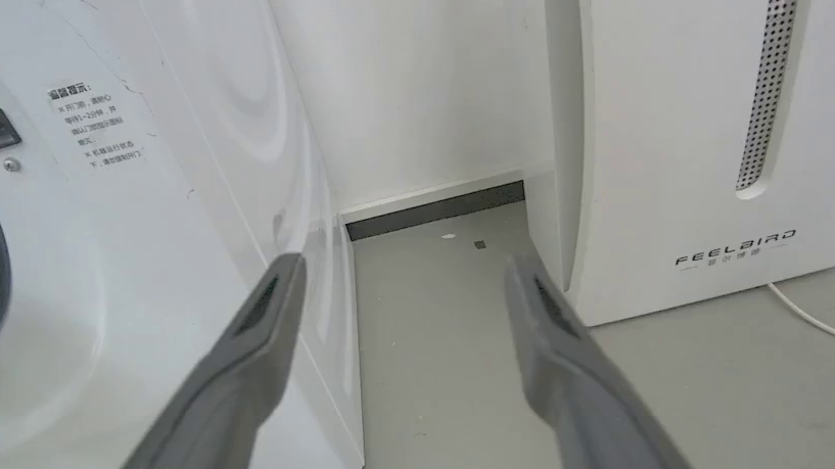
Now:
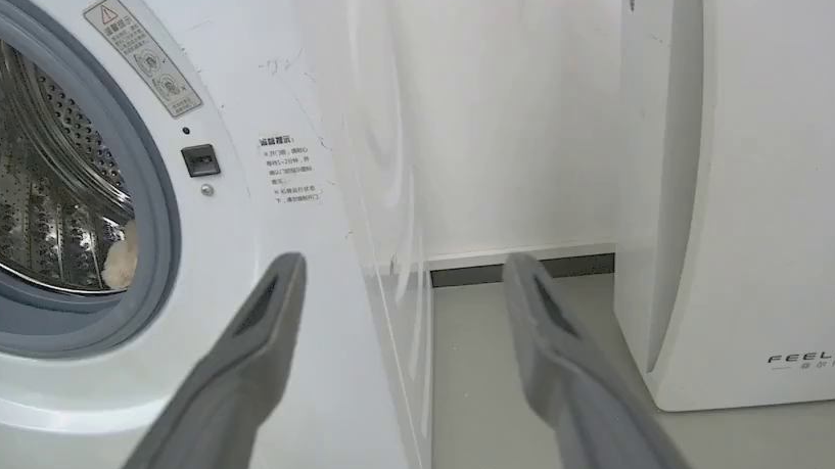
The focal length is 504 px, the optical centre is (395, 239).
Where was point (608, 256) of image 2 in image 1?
[517, 184]
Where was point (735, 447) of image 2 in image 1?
[654, 351]
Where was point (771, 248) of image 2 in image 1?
[664, 150]
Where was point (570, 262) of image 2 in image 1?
[484, 195]
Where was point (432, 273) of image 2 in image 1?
[348, 226]
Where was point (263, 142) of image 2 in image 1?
[53, 95]
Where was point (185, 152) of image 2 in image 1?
out of view
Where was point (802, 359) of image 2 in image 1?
[708, 256]
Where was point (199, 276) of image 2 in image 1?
[36, 268]
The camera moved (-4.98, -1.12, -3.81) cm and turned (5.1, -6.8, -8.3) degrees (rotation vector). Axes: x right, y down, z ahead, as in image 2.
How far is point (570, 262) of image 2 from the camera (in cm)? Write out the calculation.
In image 1: (484, 195)
Lens distortion: small
Corrected for the turn = (484, 195) rotated by (-5.1, 6.8, 8.3) degrees = (549, 257)
Disparity in x = 549 - 570 = -21 px
Pixels from centre = 549 - 395 = 154 px
Depth = (focal length · move right - pixels from centre · move ahead) / disparity = (504 · (-4.98) - 154 · (-3.81)) / (-21) = (-2509.92 - (-586.74)) / (-21) = -1923.18 / (-21) = 91.6 cm
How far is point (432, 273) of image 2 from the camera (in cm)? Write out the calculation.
In image 1: (348, 226)
Lens distortion: small
Corrected for the turn = (348, 226) rotated by (-5.1, 6.8, 8.3) degrees = (407, 268)
Disparity in x = 407 - 432 = -25 px
Pixels from centre = 407 - 395 = 12 px
Depth = (focal length · move right - pixels from centre · move ahead) / disparity = (504 · (-4.98) - 12 · (-3.81)) / (-25) = (-2509.92 - (-45.72)) / (-25) = -2464.2 / (-25) = 98.6 cm
